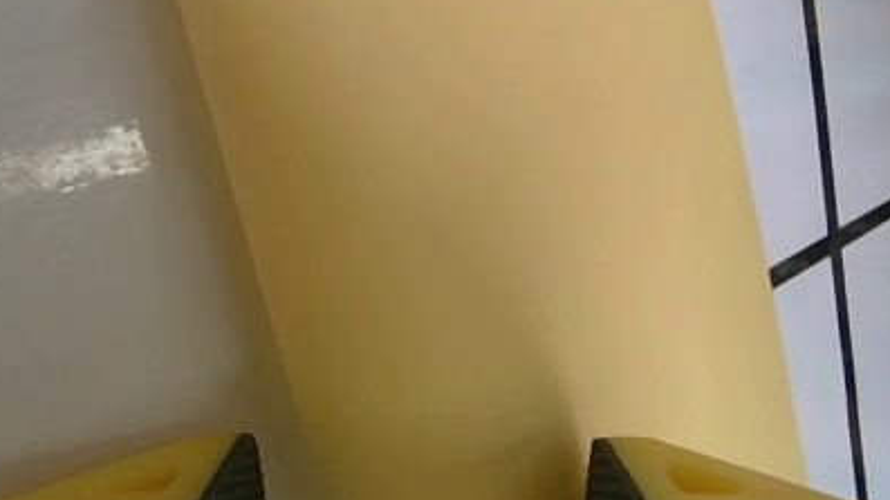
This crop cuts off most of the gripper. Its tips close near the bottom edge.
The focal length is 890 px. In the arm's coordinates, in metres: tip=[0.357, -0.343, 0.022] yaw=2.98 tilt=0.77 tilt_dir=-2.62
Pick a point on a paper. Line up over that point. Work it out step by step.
Paper: at (458, 128)
Going straight down, the gripper lands at: (423, 478)
Error right in the picture ≈ 0.000 m
Error up in the picture ≈ 0.037 m
Picture right, in the arm's axes = (cos(yaw), sin(yaw)) = (cos(2.98), sin(2.98)) = (-0.987, 0.161)
Picture up, in the arm's axes = (-sin(yaw), cos(yaw)) = (-0.161, -0.987)
Move = error right × picture right + error up × picture up = 0.000 × (-0.987, 0.161) + 0.037 × (-0.161, -0.987) = (-0.006, -0.037) m
New position = tip + move = (0.357, -0.343) + (-0.006, -0.037) = (0.351, -0.380) m
Distance to move = √((-0.006)² + (-0.037)²) = 0.037 m
Lined up before moving (within 0.02 m)? 0.037 ≥ 0.02, so no
